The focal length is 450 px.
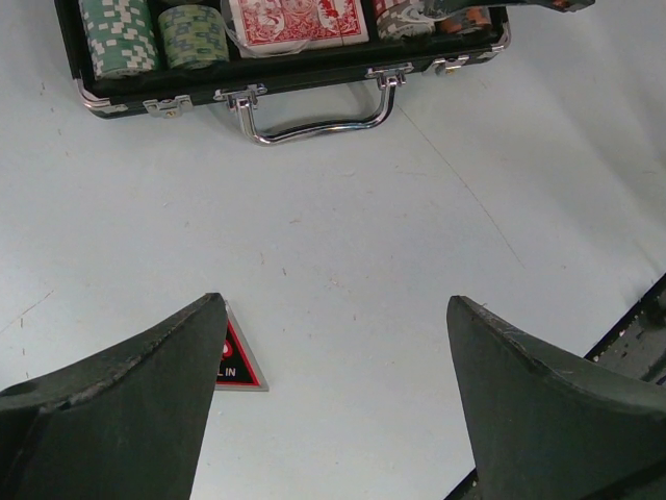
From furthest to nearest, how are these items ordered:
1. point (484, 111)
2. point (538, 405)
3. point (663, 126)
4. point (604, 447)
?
1. point (663, 126)
2. point (484, 111)
3. point (538, 405)
4. point (604, 447)

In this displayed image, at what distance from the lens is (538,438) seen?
81 millimetres

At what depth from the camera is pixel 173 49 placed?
0.27 meters

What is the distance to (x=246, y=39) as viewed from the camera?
0.29m

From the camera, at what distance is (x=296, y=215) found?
1.081 feet

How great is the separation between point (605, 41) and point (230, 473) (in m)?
0.46

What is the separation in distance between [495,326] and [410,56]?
0.25 meters

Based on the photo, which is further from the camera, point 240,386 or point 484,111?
point 484,111

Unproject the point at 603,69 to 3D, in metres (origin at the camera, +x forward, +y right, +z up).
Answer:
(0.378, 0.232, 0.155)

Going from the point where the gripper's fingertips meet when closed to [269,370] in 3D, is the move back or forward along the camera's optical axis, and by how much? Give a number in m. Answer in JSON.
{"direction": "forward", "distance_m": 0.176}

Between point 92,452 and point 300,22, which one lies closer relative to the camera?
point 92,452

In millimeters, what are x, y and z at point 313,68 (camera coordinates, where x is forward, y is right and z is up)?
(295, -13, 120)

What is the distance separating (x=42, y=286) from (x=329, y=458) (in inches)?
9.24

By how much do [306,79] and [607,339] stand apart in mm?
326

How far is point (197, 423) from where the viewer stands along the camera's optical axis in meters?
0.12

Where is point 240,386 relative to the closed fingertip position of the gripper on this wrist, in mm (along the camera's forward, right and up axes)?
(166, -64, -78)

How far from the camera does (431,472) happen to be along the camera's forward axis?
0.35 metres

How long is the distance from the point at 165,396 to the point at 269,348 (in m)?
0.23

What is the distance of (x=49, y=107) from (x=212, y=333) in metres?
0.26

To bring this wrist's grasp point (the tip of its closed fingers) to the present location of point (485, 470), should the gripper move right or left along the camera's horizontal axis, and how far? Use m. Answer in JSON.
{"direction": "right", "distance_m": 0.039}

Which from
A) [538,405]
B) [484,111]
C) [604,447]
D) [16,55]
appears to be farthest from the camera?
[484,111]

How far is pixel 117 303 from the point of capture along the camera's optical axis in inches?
12.09

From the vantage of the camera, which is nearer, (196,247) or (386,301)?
(196,247)

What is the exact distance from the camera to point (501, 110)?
1.182 ft

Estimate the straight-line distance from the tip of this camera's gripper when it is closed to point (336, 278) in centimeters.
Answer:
18.6

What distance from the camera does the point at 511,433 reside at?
94 mm

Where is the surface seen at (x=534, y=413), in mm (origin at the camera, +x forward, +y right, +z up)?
(83, 38, -31)
